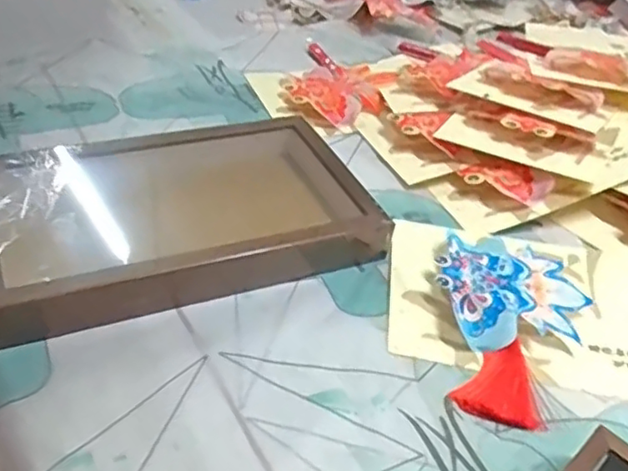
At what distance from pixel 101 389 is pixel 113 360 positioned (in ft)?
0.10

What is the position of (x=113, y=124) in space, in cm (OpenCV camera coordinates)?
(-23.7, -13.1, 72.8)

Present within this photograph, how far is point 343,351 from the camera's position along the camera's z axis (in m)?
0.51

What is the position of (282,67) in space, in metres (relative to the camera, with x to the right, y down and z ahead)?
(-0.047, -0.244, 0.913)

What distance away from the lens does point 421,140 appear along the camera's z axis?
2.430 feet

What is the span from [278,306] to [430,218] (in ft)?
0.69

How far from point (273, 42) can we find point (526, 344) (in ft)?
2.04

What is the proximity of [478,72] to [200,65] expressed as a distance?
1.204 feet

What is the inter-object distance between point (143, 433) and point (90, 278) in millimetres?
126

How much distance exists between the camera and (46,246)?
492mm

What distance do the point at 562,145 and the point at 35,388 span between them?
1.909 ft

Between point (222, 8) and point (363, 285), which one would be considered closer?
point (363, 285)

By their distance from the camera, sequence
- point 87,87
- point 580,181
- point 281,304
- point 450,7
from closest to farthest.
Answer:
point 281,304, point 580,181, point 87,87, point 450,7

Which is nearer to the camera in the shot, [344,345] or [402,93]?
[344,345]

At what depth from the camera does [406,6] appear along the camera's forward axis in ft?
3.52

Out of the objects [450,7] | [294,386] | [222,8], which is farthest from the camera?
[450,7]

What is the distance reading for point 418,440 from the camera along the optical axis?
0.46 meters

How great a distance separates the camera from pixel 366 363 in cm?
50.0

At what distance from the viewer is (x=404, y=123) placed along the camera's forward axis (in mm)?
752

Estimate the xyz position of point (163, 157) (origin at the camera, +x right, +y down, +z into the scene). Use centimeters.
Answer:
(-15.4, -8.0, 63.1)

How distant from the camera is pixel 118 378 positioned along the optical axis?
45.6cm

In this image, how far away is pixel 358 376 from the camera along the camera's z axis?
1.609ft

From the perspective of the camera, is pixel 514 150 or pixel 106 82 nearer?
pixel 514 150
